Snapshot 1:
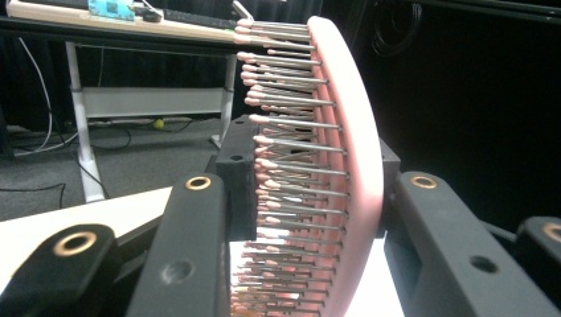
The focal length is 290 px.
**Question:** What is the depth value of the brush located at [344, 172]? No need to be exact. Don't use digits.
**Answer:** eighty-one millimetres

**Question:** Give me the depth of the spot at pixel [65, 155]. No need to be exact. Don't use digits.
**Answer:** one thousand four hundred fifty-five millimetres

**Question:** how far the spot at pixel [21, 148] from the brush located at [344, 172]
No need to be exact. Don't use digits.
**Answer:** one thousand eight hundred eighty-one millimetres

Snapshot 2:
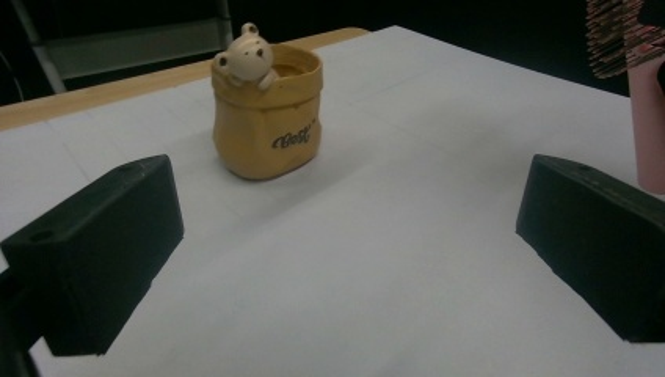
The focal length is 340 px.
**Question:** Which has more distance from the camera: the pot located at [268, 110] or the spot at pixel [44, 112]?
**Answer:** the spot at pixel [44, 112]

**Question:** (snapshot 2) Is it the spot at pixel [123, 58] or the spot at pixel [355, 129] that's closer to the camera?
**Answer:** the spot at pixel [355, 129]

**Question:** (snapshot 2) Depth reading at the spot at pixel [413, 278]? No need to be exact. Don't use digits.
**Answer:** two hundred millimetres

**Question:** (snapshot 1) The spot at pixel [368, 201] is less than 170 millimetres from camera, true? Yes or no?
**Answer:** yes

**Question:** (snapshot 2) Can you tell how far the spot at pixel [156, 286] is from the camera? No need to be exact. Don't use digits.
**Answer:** one hundred eighty-five millimetres

